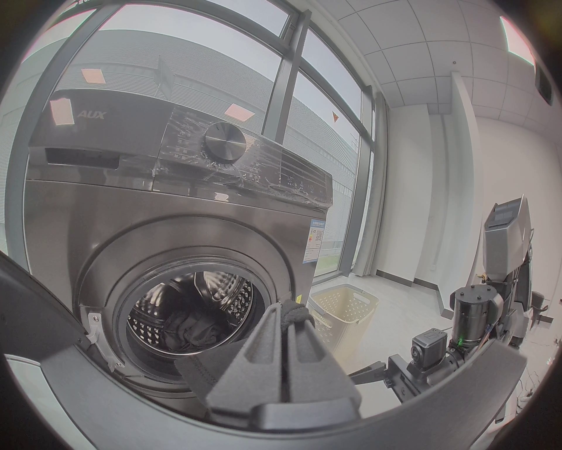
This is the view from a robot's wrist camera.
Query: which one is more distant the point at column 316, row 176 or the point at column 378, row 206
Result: The point at column 378, row 206
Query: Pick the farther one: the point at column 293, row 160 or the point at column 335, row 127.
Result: The point at column 335, row 127
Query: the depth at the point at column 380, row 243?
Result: Approx. 202.8 centimetres
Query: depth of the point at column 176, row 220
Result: Approx. 17.9 centimetres
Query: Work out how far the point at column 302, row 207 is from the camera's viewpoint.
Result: Approx. 31.8 centimetres
